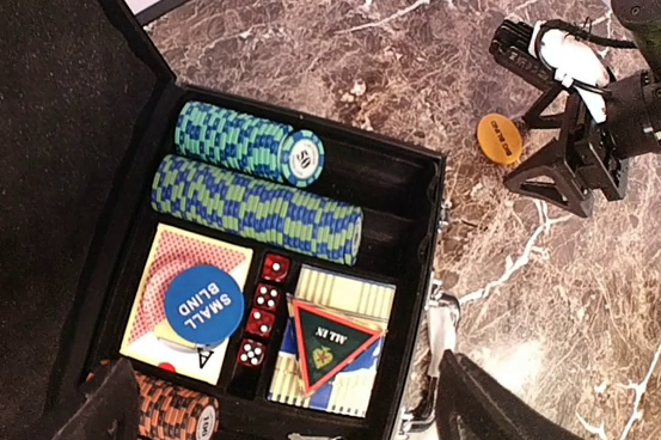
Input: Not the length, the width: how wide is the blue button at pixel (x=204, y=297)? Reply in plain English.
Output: To grasp the blue button at pixel (x=204, y=297), the gripper must open about 48 mm.
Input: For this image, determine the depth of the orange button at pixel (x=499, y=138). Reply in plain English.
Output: The orange button at pixel (x=499, y=138) appears at a camera distance of 332 mm.
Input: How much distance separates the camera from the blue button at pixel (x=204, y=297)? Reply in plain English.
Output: The camera is separated from the blue button at pixel (x=204, y=297) by 234 mm.
